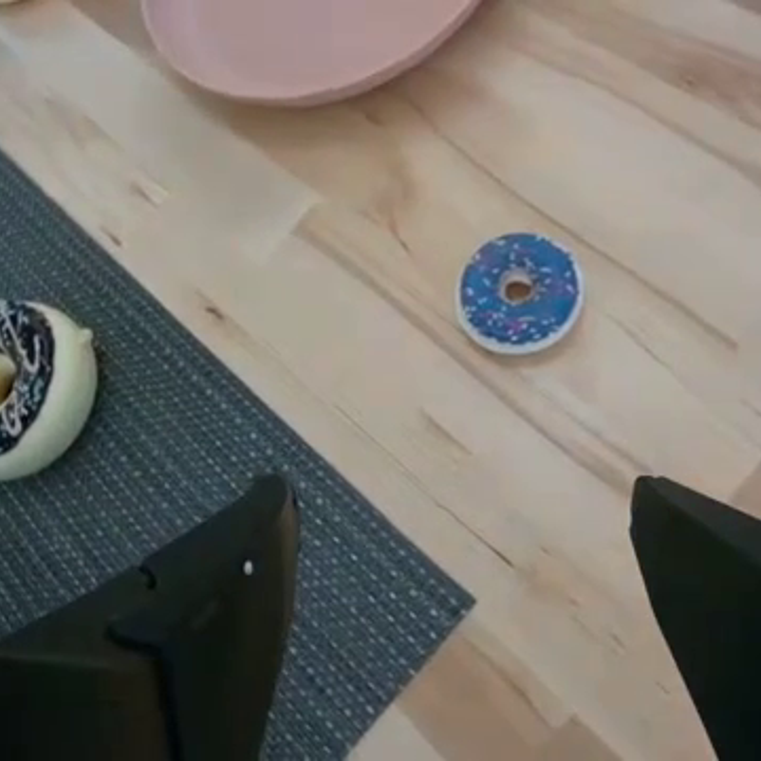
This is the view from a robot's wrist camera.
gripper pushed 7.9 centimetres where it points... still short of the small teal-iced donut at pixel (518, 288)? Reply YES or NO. YES
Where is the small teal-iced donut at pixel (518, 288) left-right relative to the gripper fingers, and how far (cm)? 3.4 right
